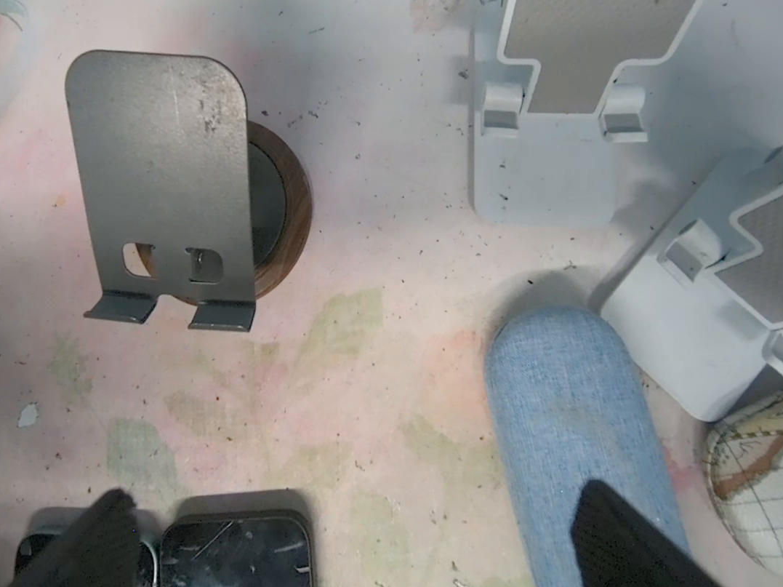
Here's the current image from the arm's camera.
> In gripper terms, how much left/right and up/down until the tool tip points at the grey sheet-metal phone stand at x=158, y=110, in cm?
6.5 to the left, 4.4 up
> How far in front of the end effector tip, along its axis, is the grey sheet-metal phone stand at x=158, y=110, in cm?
11.4
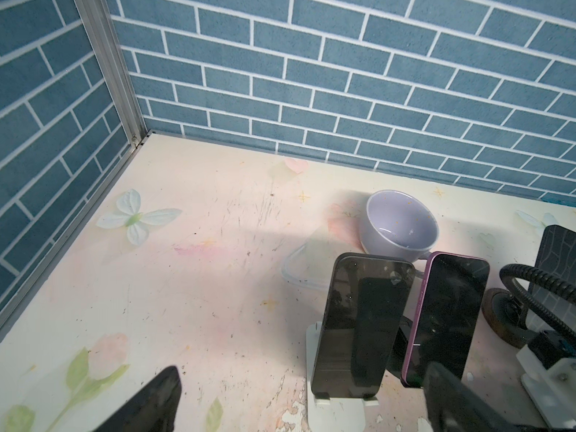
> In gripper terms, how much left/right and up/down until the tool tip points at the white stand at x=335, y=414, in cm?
4.3 to the right, 21.0 down
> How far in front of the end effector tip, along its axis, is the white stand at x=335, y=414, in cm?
10.2
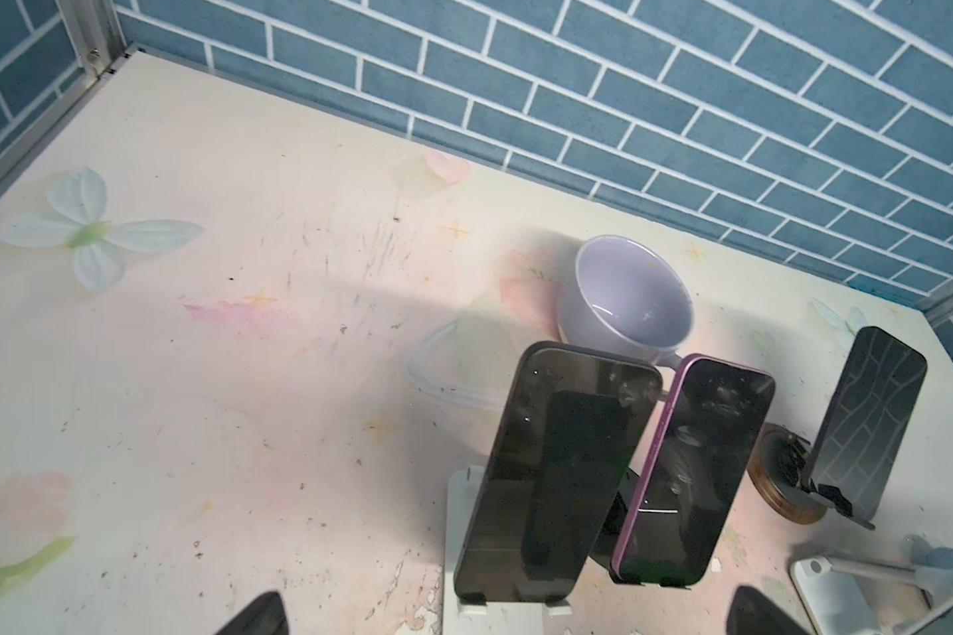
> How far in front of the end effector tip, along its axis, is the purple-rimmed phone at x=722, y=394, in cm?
17.3
